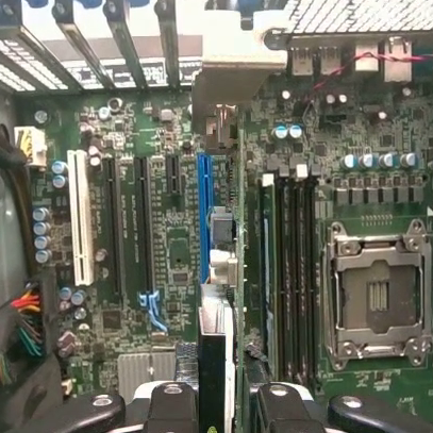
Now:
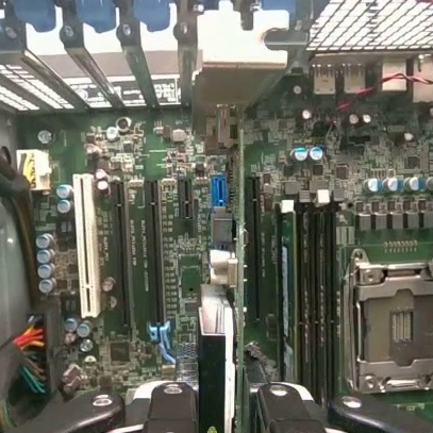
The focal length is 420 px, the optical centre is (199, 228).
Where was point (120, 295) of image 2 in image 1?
[112, 265]
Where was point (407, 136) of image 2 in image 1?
[381, 115]
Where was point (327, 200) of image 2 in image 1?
[305, 174]
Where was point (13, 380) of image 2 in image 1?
[11, 341]
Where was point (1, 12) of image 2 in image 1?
out of view
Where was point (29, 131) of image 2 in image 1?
[26, 111]
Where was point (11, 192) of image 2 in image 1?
[9, 163]
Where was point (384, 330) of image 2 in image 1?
[361, 299]
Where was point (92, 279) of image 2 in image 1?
[85, 249]
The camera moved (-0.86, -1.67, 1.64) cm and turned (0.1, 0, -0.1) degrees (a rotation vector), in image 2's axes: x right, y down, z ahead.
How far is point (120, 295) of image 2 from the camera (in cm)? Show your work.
Match in image 1: (112, 265)
Lens distortion: small
With the camera's turn undone = (112, 265) rotated by (-0.1, 0, 0.1) degrees = (112, 266)
Disparity in y = 266 − 295 = -29 px
Pixels from centre = 266 − 228 = 38 px
Depth = (focal length × move down − pixels from centre × move ahead) / disparity = (420 × (-1.67) − 38 × 1.64) / (-29) = (-701.4 − 62.32) / (-29) = -763.72 / (-29) = 26.3 cm
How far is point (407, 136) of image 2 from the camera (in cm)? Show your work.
Match in image 1: (381, 115)
Lens distortion: small
With the camera's turn undone = (381, 115) rotated by (-0.1, 0, 0.1) degrees = (381, 116)
Disparity in x = 381 − 407 = -26 px
Pixels from centre = 381 − 199 = 182 px
Depth = (focal length × move right − pixels from centre × move ahead) / disparity = (420 × (-0.86) − 182 × 1.64) / (-26) = (-361.2 − 298.48) / (-26) = -659.68 / (-26) = 25.4 cm
